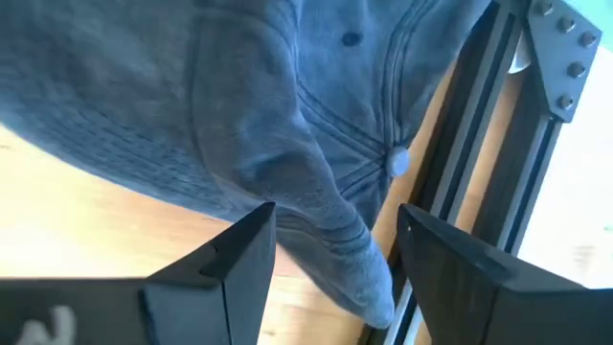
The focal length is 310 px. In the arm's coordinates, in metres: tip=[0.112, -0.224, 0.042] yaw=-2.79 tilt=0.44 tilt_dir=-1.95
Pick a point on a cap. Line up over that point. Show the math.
Cap: at (330, 224)
Spot straight below the gripper: (327, 220)
Gap right in the picture ~ 0.002 m
Gap up in the picture ~ -0.002 m
Picture right, in the arm's axes = (cos(yaw), sin(yaw)) = (cos(-2.79), sin(-2.79)) = (-0.939, -0.344)
Picture up, in the arm's axes = (-sin(yaw), cos(yaw)) = (0.344, -0.939)
Move = gap right * picture right + gap up * picture up = 0.002 * (-0.939, -0.344) + (-0.002) * (0.344, -0.939) = (-0.003, 0.001) m
Goal = tip + move = (0.112, -0.224) + (-0.003, 0.001) = (0.109, -0.223) m
Length of the move = sqrt((-0.003)**2 + 0.001**2) = 0.003 m
Lined up before the move (within 0.02 m)? 0.003 < 0.02, so yes
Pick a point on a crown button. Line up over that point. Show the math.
Crown button: at (394, 164)
Spot straight below the gripper: (327, 220)
Gap right in the picture ~ 0.049 m
Gap up in the picture ~ 0.020 m
Picture right, in the arm's axes = (cos(yaw), sin(yaw)) = (cos(-2.79), sin(-2.79)) = (-0.939, -0.344)
Picture up, in the arm's axes = (-sin(yaw), cos(yaw)) = (0.344, -0.939)
Move = gap right * picture right + gap up * picture up = 0.049 * (-0.939, -0.344) + 0.020 * (0.344, -0.939) = (-0.039, -0.036) m
Goal = tip + move = (0.112, -0.224) + (-0.039, -0.036) = (0.073, -0.260) m
Length of the move = sqrt((-0.039)**2 + (-0.036)**2) = 0.053 m
Lined up before the move (within 0.02 m)? 0.053 >= 0.02, so no
